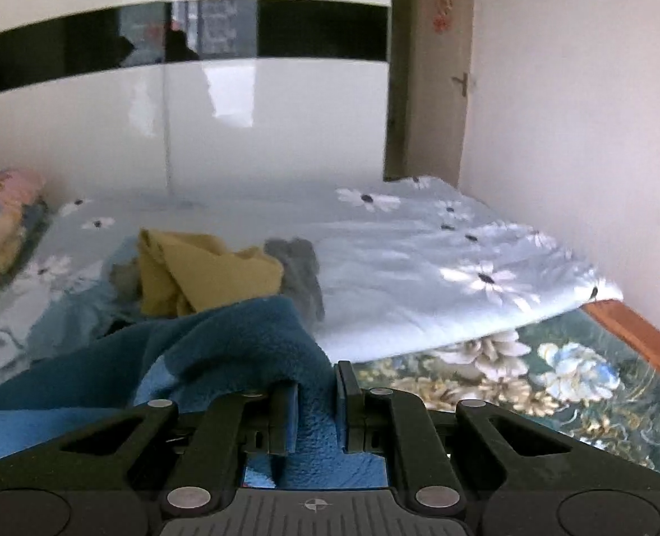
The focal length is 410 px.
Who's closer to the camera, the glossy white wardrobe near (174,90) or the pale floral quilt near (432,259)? the pale floral quilt
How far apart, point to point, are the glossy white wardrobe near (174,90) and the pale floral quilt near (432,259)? roughly 130.7 centimeters
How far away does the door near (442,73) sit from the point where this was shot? roughly 303.7 centimeters
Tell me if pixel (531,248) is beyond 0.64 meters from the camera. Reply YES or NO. YES
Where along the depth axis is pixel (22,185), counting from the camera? roughly 116.3 centimeters
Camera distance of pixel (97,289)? roughly 74.4 centimeters
